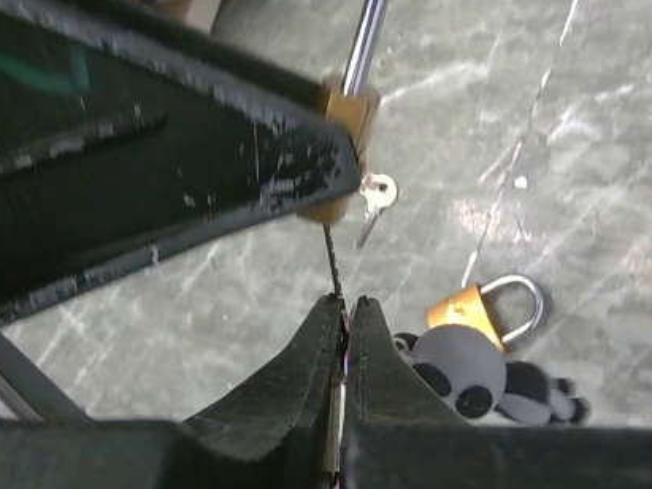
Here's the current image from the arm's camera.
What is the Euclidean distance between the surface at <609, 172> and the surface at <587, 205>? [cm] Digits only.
1.9

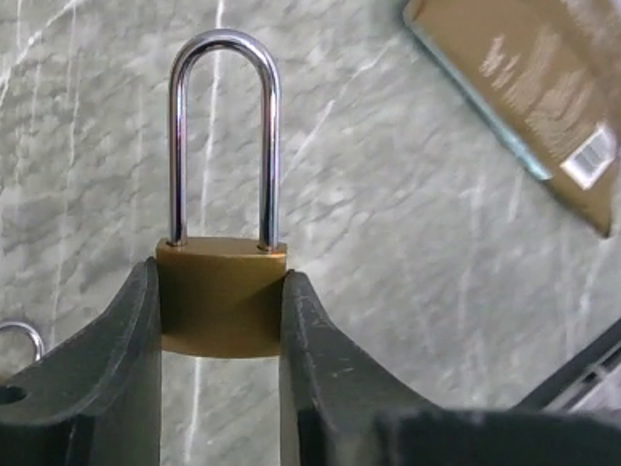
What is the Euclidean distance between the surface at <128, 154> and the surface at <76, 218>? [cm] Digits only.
4.2

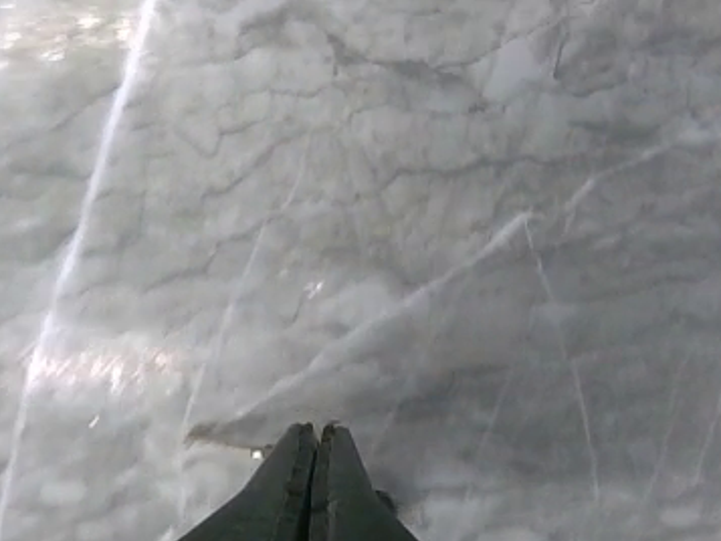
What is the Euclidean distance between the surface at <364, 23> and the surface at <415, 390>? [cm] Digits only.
7.6

